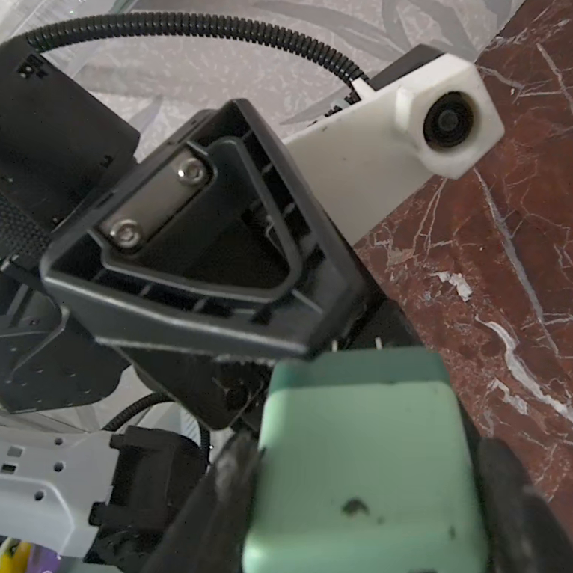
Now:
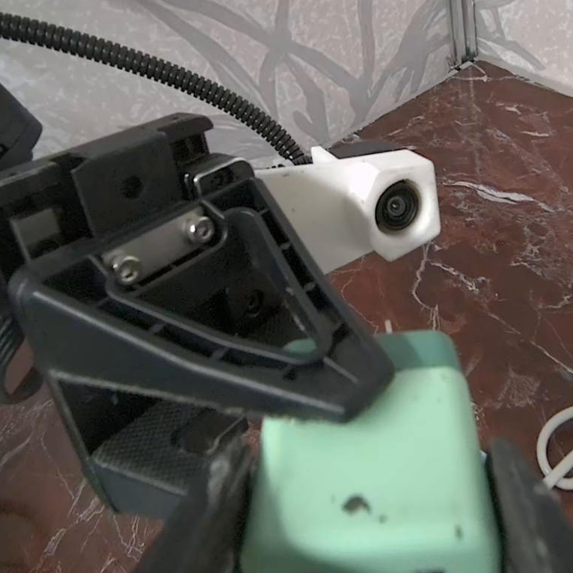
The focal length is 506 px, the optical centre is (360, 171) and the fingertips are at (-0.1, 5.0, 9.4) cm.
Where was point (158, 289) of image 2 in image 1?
[156, 247]
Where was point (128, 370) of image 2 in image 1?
[135, 331]
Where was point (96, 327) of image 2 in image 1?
[91, 298]
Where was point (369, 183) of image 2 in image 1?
[407, 110]
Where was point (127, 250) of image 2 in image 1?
[124, 214]
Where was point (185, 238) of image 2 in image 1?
[183, 186]
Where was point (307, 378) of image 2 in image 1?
[281, 315]
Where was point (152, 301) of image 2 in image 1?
[147, 261]
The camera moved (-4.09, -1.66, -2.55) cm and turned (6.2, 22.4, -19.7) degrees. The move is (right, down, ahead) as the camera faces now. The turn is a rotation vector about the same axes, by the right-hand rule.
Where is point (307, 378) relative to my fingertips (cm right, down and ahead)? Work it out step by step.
In image 1: (281, 315)
Lens distortion: small
With the camera's turn undone = (281, 315) rotated by (-6.2, -22.4, 19.7) degrees = (-21, 326)
Shift in x = -21 − 307 = -328 px
Pixels from centre = -21 − 360 = -381 px
Depth = (focal length × move right − pixels from centre × move ahead) ÷ shift = (506 × (-4.09) − (-381) × (-2.55)) ÷ (-328) = (-2069.54 − 971.55) ÷ (-328) = -3041.09 ÷ (-328) = 9.3 cm
Right of the camera ≈ -1.0 cm
Down from the camera ≈ 3.5 cm
From the fingertips = (right, down, depth) − fingertips = (-1.0, 3.5, 9.3) − (-0.1, 5.0, 9.4) = (-0.9, -1.5, -0.1) cm
Would closing now pinch that exact spot? maybe
